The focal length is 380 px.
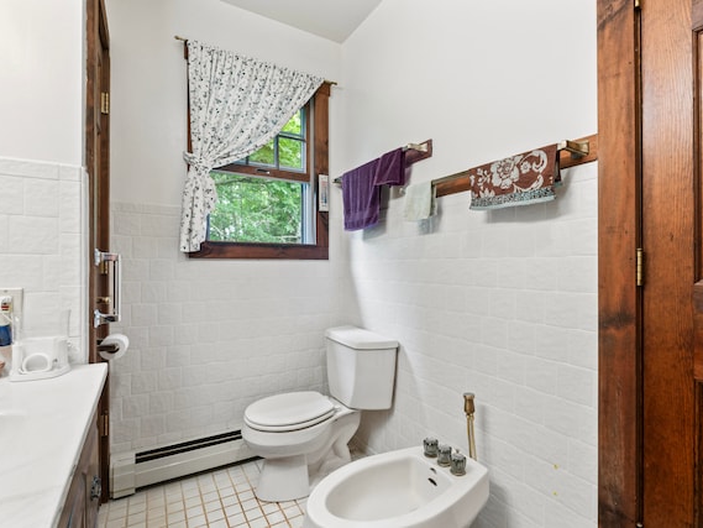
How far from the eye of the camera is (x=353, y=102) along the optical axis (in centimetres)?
249

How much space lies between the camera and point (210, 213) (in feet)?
7.39

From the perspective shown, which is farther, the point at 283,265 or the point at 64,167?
the point at 283,265

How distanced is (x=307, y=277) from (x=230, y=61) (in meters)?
1.35

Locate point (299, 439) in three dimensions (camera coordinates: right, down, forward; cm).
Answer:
(-25, 85, 187)

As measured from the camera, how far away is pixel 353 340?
2066 mm

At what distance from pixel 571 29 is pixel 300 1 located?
163 cm

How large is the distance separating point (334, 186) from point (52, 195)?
1.59 metres

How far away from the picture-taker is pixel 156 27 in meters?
2.12

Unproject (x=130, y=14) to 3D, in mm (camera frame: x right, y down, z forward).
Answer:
(-1156, -1309, 2067)

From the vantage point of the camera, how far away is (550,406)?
1.30 metres

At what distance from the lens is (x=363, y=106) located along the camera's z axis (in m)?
2.38

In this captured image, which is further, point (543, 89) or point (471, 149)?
point (471, 149)

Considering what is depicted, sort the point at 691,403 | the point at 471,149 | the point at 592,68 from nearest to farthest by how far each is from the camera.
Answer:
the point at 691,403 → the point at 592,68 → the point at 471,149

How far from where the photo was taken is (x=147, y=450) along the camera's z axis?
208 cm

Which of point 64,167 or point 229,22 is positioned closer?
point 64,167

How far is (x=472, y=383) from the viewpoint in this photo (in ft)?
5.26

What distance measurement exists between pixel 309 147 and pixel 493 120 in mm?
1380

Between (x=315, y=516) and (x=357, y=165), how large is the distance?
1894mm

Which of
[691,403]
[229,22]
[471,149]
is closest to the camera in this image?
[691,403]

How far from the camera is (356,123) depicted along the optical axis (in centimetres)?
246

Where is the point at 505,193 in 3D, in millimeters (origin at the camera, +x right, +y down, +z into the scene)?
(556, -253, 1355)

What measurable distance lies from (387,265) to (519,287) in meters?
0.86
